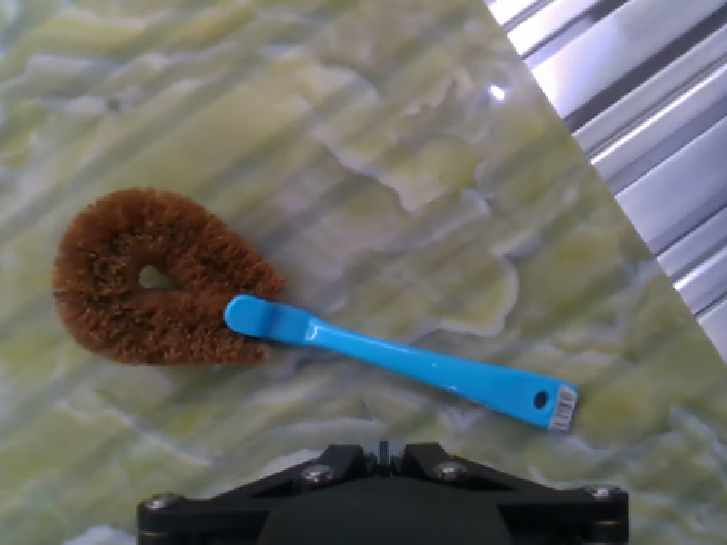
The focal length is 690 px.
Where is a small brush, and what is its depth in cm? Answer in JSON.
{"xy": [531, 397], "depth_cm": 35.2}
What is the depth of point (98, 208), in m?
0.301
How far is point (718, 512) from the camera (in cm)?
37.2
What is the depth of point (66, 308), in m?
0.299
